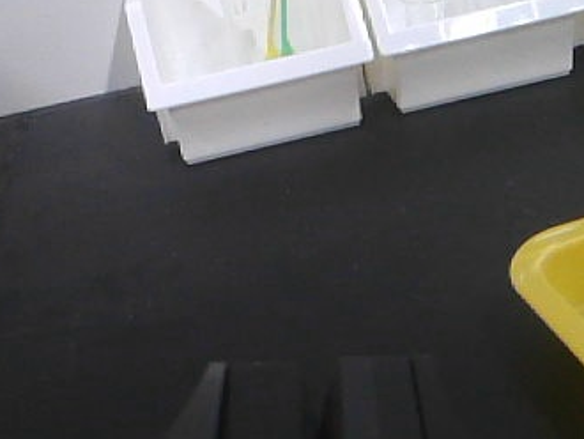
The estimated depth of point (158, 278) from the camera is 50 cm.
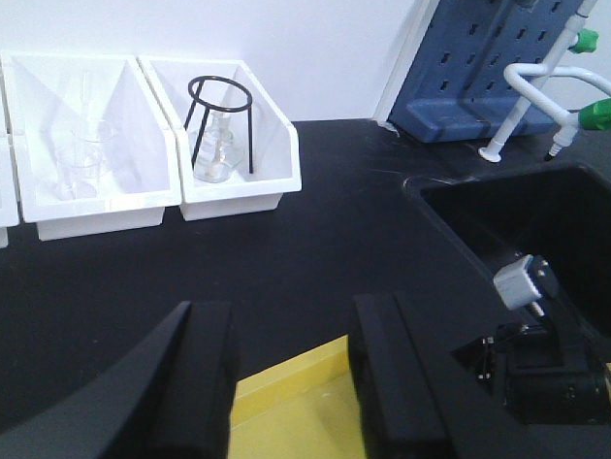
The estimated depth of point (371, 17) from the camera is 77 cm.
